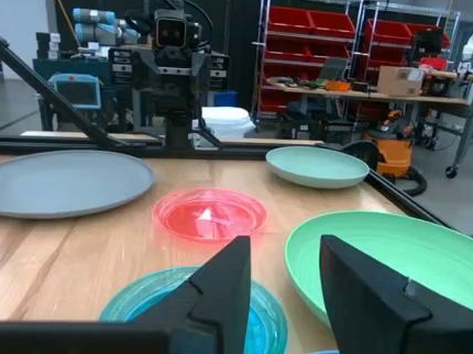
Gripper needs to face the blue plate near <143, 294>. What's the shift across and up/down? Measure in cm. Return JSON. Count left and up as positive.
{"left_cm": 11.0, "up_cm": -15.6}

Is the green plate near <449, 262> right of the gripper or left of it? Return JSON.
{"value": "right"}

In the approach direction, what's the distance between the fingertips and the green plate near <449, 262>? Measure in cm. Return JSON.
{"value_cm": 25.8}

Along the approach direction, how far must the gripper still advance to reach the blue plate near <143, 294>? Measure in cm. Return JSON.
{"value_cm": 18.5}

